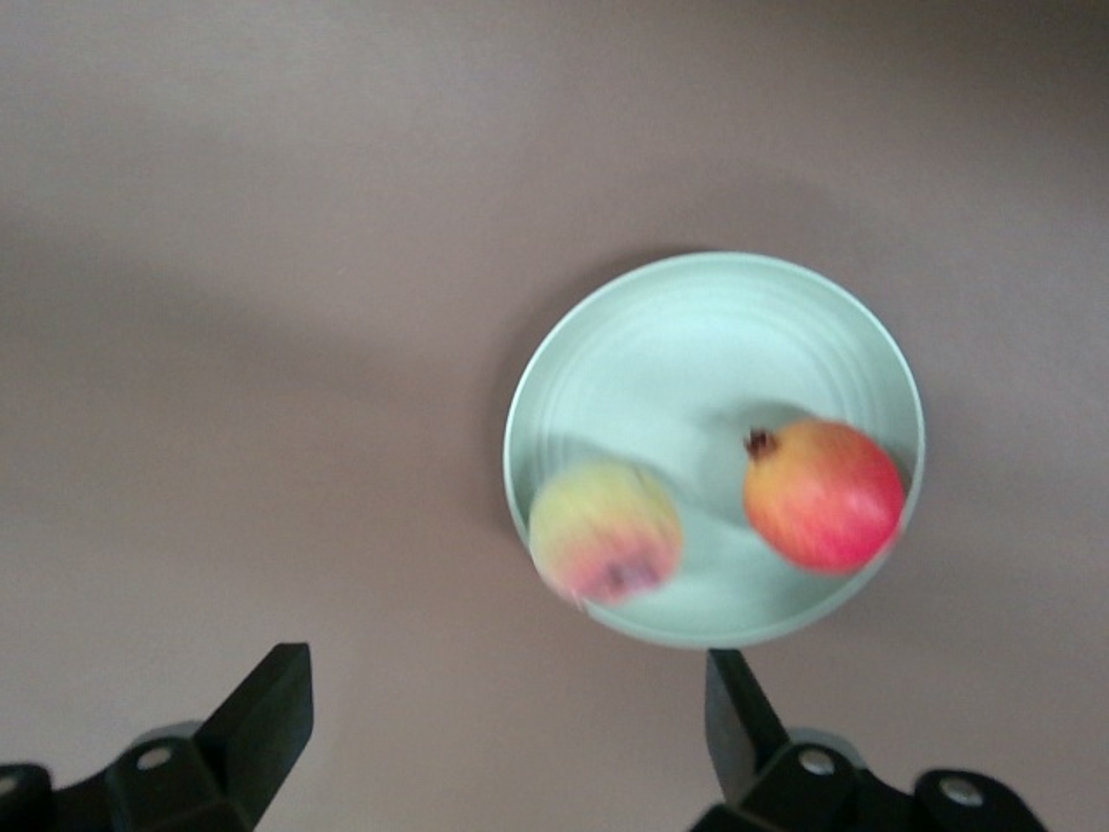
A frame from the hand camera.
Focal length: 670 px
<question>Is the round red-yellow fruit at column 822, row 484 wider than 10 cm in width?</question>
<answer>No.</answer>
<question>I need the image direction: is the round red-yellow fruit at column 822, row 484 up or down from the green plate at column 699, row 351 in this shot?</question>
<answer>Down.</answer>
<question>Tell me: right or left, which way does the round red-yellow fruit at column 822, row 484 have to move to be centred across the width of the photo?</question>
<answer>Left.</answer>
